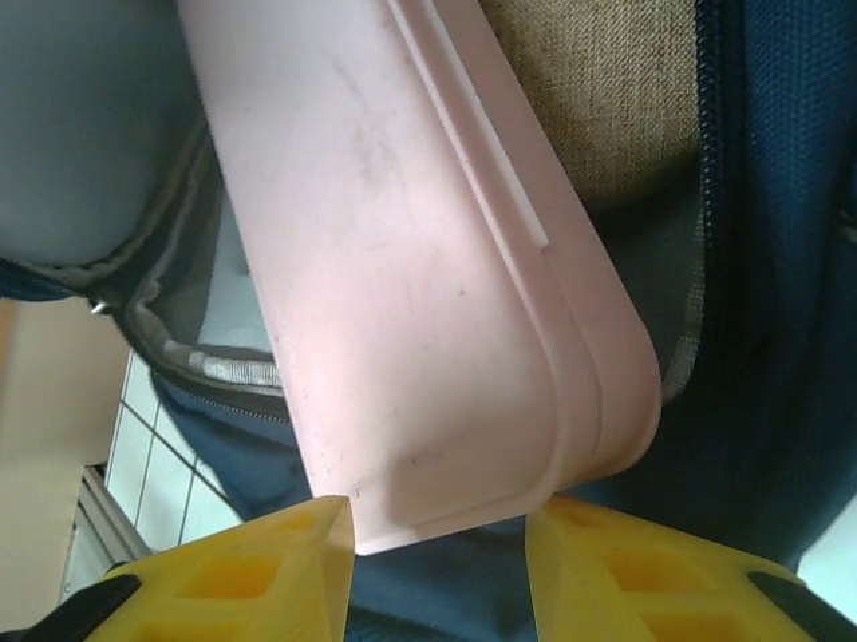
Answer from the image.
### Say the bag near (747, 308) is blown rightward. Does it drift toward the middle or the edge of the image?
The edge

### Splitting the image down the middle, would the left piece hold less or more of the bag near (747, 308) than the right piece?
Less

